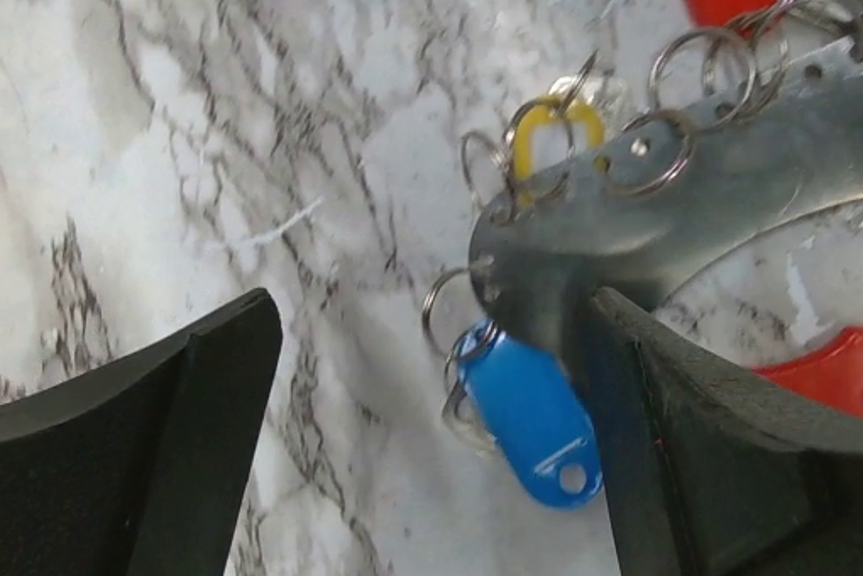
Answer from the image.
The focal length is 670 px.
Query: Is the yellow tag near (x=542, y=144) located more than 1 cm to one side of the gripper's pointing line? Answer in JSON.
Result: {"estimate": true}
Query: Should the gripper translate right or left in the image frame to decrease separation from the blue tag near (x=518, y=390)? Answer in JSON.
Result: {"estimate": "right"}
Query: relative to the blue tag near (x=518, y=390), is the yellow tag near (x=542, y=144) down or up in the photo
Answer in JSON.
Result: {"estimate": "up"}
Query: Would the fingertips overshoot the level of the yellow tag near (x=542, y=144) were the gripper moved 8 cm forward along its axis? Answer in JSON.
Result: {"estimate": true}
